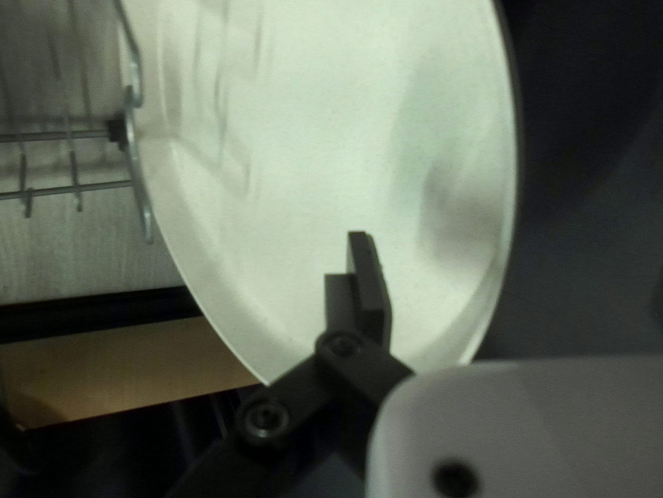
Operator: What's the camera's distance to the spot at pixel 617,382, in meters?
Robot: Close to 0.081 meters.
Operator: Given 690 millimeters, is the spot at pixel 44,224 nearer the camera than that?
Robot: yes
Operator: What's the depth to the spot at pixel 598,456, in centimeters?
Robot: That's 7.0 centimeters.
